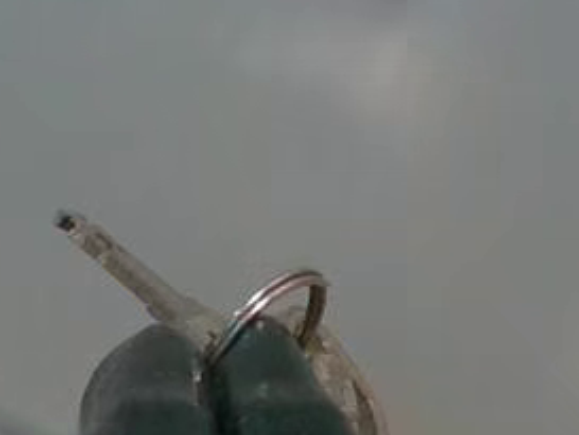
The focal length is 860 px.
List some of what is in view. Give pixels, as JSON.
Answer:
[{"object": "metal ring", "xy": [276, 308]}]

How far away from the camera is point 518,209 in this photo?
13.8 centimetres

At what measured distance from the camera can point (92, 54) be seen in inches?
6.95

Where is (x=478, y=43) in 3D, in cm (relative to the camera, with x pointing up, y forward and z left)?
(2.5, 13.8, -2.7)

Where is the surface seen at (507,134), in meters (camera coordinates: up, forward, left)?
(0.012, 0.138, -0.032)

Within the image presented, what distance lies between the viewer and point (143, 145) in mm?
173

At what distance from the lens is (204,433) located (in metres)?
0.072

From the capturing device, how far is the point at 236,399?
0.257 feet

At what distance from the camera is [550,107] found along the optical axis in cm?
13.4

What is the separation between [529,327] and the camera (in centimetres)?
14.0

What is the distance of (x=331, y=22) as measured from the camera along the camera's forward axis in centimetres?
14.9
